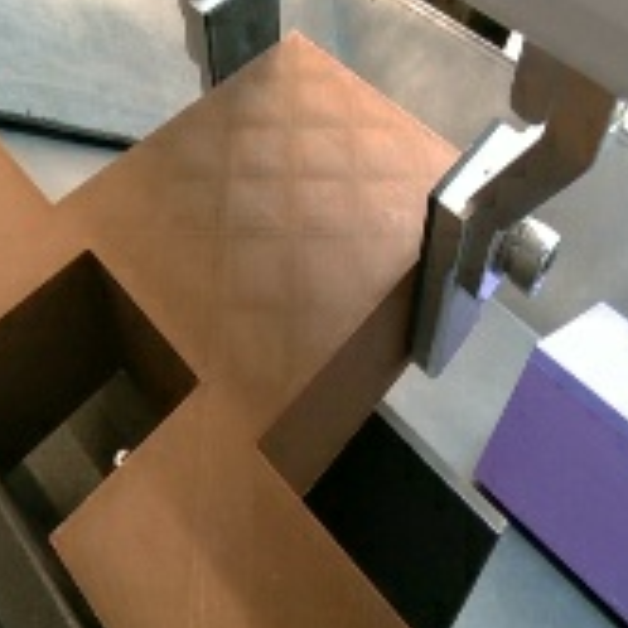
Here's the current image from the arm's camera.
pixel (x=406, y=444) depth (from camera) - 12.9 cm.
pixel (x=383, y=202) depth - 11.8 cm.
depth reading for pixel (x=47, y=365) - 11.3 cm.
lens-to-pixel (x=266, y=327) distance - 10.2 cm.
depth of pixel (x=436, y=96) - 57.8 cm.
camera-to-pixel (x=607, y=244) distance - 49.8 cm.
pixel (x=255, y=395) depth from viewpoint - 9.5 cm.
